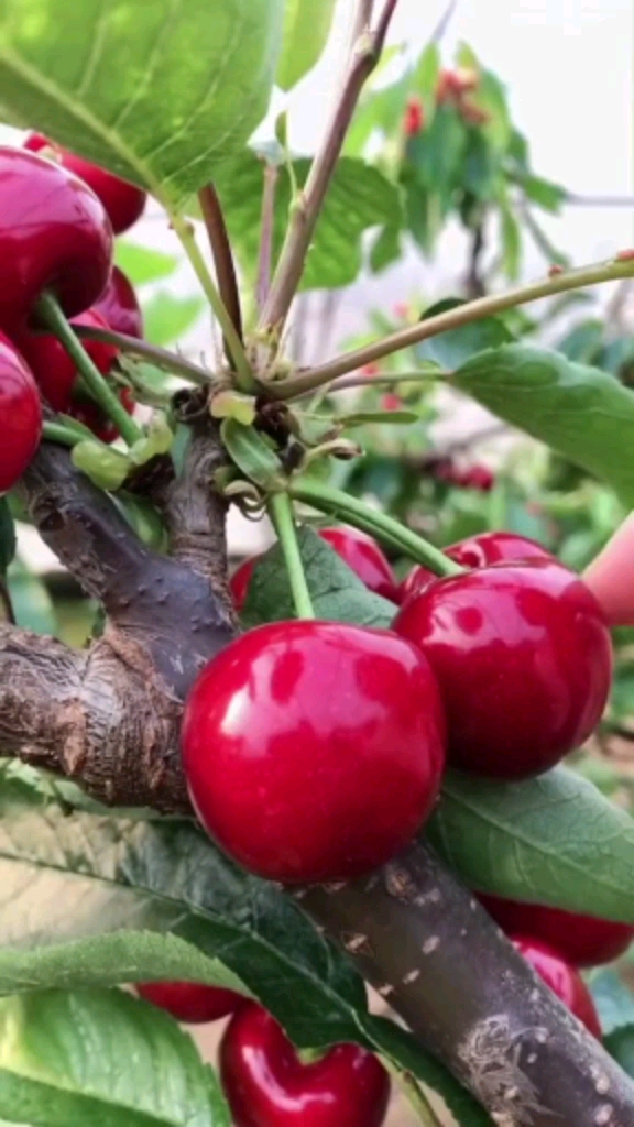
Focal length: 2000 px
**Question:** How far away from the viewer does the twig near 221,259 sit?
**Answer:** 23.1cm from the camera.

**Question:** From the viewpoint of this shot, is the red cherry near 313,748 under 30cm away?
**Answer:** yes

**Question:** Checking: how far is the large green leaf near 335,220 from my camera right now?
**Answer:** About 31.3cm from the camera.

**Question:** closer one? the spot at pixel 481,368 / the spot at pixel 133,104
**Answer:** It looks like the spot at pixel 133,104 is nearer.

